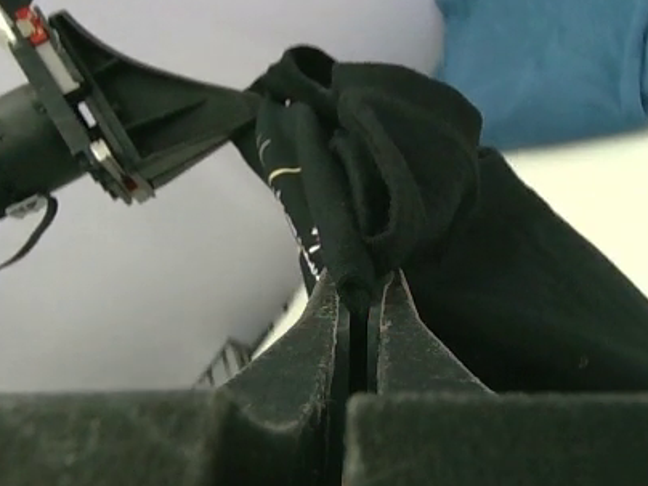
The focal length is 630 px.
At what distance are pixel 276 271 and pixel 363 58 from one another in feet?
0.896

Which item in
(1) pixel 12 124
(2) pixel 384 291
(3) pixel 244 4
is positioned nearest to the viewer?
(2) pixel 384 291

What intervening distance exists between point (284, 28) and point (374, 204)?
1.729 ft

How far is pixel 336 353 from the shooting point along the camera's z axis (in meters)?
0.096

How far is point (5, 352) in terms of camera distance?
714 millimetres

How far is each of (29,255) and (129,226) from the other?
0.098 m

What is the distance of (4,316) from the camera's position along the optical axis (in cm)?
69.5

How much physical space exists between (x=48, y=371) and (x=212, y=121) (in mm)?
498

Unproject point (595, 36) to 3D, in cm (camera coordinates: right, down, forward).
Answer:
(22.5, -17.1, 48.9)

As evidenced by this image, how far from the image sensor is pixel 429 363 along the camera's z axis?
9.0 centimetres

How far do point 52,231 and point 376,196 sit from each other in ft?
1.894

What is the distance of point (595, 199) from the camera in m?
0.446

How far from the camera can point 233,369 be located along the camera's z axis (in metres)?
0.766

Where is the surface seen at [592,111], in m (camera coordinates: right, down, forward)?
(0.203, -0.099, 0.452)

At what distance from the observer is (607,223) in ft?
1.405

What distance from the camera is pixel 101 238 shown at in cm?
68.7

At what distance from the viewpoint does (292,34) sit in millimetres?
647

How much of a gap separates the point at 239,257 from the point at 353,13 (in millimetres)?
304

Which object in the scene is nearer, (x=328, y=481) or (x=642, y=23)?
(x=328, y=481)

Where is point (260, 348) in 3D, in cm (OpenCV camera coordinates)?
(-7.1, 12.1, 74.9)

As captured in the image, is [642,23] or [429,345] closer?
[429,345]

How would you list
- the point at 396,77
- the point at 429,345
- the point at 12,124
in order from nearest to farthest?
the point at 429,345 → the point at 396,77 → the point at 12,124

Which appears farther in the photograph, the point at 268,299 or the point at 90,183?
the point at 268,299
